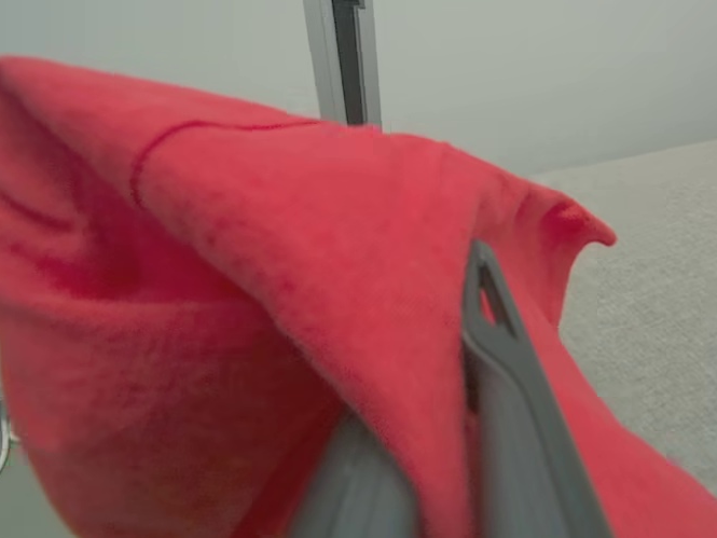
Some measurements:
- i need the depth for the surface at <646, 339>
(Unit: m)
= 0.246
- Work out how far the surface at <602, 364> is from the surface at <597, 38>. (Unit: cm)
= 62.7
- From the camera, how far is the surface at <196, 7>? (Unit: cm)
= 55.8
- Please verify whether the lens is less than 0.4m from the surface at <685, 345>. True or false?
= True
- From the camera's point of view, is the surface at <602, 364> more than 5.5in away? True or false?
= True
